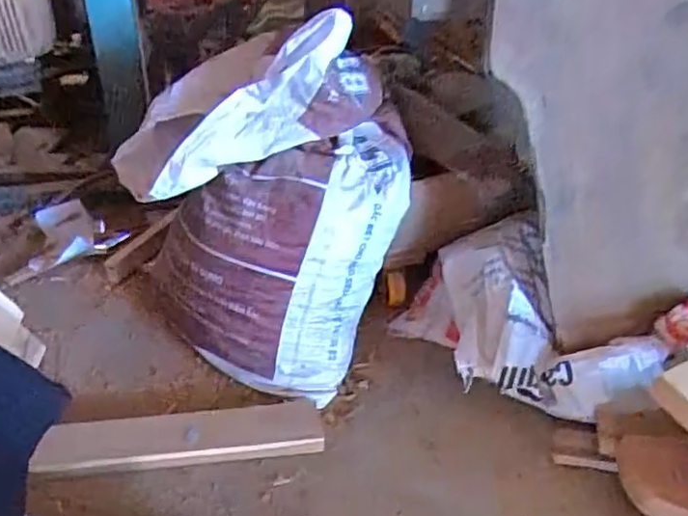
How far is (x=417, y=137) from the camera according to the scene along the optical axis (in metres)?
0.948

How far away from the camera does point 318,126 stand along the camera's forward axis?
0.838 m

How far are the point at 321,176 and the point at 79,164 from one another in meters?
0.758

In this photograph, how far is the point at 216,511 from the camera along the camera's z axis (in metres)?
0.714

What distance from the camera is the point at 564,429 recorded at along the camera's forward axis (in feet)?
2.684

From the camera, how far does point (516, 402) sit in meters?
0.832

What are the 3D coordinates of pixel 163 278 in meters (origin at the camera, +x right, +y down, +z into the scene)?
(-0.282, 0.031, 0.951)

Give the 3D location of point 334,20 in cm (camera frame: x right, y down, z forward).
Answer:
(-1.4, -26.5, 72.0)

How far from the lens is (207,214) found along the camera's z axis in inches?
33.44

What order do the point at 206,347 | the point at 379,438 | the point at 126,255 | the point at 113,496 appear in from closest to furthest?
1. the point at 113,496
2. the point at 379,438
3. the point at 206,347
4. the point at 126,255

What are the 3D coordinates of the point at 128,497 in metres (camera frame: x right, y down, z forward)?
(-0.258, 0.287, 0.717)

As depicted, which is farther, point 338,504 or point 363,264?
point 363,264

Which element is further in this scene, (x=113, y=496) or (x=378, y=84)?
(x=378, y=84)

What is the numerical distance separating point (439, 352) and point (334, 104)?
387mm

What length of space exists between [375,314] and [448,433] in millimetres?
245

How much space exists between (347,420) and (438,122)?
18.05 inches

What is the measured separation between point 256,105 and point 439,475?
1.707ft

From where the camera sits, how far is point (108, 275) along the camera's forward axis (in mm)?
1042

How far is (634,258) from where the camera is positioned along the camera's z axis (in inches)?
33.38

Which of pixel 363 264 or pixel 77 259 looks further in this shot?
pixel 77 259

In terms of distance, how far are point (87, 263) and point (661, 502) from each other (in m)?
0.901

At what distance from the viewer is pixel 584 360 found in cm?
83.5

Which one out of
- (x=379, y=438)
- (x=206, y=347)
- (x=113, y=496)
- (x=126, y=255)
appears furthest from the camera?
(x=126, y=255)
